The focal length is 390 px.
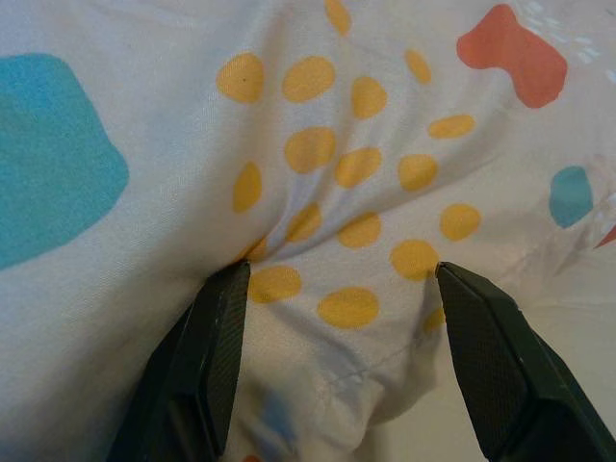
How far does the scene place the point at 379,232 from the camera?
0.376ft

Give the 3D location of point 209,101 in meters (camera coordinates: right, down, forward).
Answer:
(-0.021, -0.026, 0.082)

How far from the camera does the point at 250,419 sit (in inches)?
4.07

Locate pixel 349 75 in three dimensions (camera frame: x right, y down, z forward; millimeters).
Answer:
(12, -41, 108)

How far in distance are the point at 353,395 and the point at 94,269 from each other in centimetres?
7.5

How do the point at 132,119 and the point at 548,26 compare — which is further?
the point at 548,26

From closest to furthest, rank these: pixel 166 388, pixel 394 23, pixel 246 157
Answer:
1. pixel 166 388
2. pixel 246 157
3. pixel 394 23

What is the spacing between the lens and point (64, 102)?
0.256 ft

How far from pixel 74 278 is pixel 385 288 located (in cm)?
7.8

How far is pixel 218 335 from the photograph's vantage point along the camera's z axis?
7.6 centimetres

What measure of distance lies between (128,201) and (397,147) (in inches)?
2.94

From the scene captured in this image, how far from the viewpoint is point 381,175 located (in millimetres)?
111

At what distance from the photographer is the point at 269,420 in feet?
0.34

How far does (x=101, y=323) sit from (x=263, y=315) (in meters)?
0.04

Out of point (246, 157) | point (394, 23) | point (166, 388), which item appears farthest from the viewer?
point (394, 23)

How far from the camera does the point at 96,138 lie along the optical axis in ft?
0.25

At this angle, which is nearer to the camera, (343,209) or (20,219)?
(20,219)

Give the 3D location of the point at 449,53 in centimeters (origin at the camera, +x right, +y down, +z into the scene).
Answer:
(4.8, -5.8, 13.0)

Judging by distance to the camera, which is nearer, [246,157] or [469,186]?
[246,157]

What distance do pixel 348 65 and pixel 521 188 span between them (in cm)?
7.2

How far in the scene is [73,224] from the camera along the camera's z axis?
0.07 meters

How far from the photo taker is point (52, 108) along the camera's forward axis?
7.7 centimetres

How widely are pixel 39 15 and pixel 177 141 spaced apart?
0.138 ft
